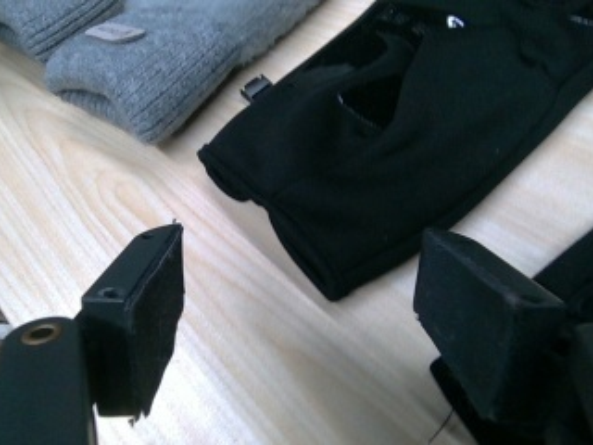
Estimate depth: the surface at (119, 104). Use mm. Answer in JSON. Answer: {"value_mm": 158}
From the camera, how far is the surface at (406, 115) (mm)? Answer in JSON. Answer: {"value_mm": 148}
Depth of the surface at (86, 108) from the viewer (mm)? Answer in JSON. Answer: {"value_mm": 180}
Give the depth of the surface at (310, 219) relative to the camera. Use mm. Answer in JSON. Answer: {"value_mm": 132}
